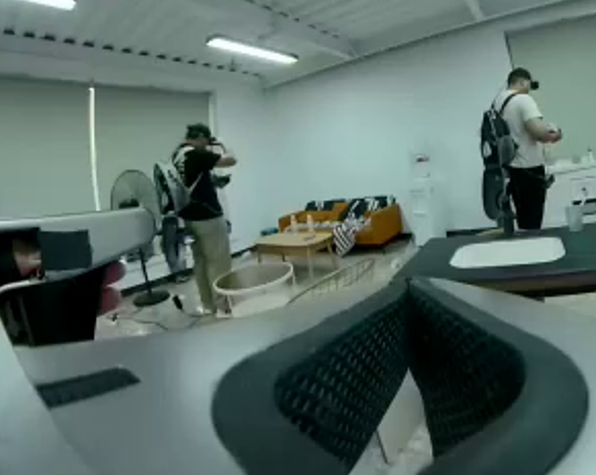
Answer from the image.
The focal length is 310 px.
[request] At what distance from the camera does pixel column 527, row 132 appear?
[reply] 162.7 cm
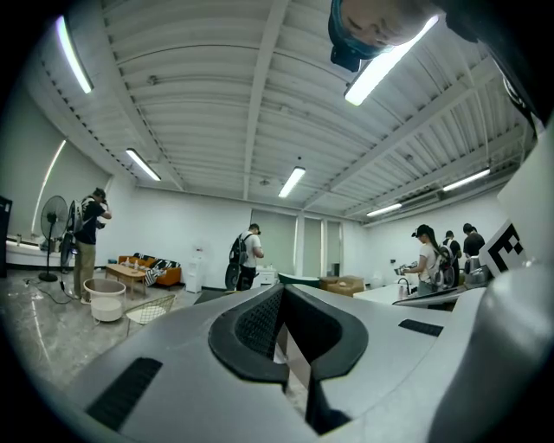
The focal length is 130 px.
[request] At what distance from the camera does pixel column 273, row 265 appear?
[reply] 382.4 cm
